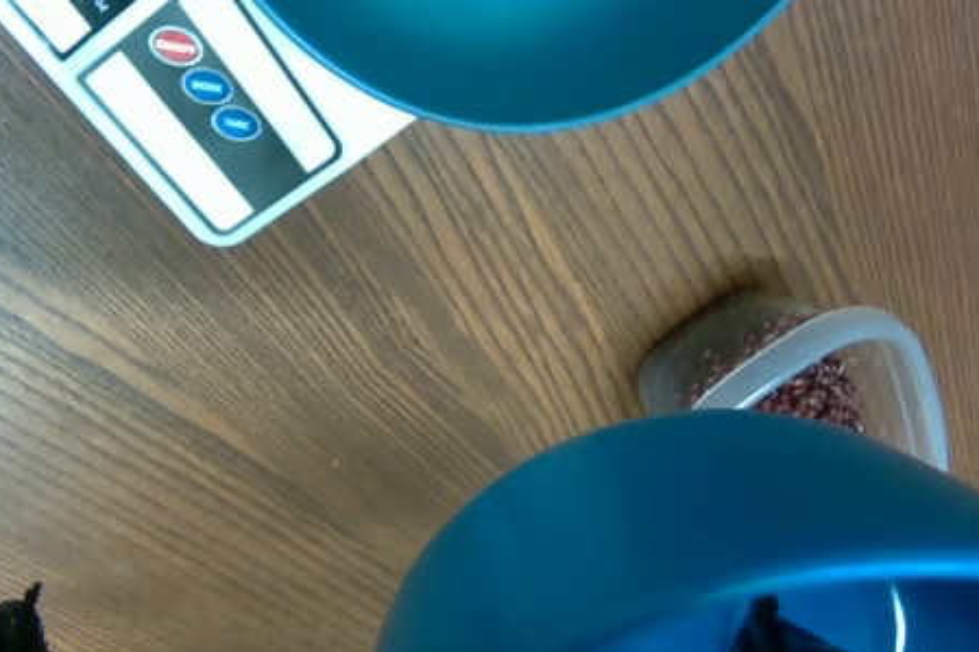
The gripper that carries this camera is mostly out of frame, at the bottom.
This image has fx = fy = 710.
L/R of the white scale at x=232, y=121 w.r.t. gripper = left
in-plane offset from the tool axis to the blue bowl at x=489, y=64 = 0.025 m right, 0.068 m up
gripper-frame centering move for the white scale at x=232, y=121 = 0.054 m left, 0.050 m up
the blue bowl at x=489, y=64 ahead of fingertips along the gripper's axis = 0.136 m
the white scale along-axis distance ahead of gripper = 0.178 m
